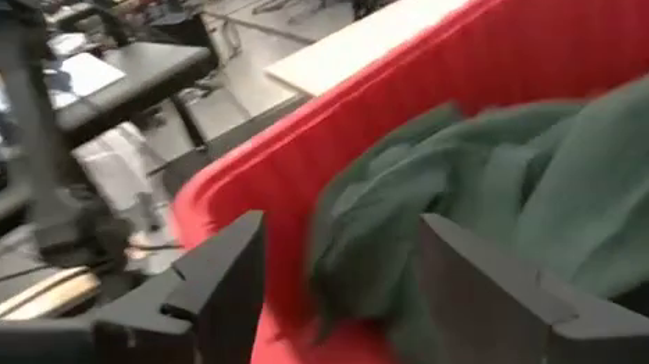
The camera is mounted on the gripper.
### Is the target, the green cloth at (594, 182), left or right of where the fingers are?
Right.

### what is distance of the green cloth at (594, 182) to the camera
11.4 inches.

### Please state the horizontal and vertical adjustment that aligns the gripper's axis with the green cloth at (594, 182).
7.1 inches right and 2.5 inches down.

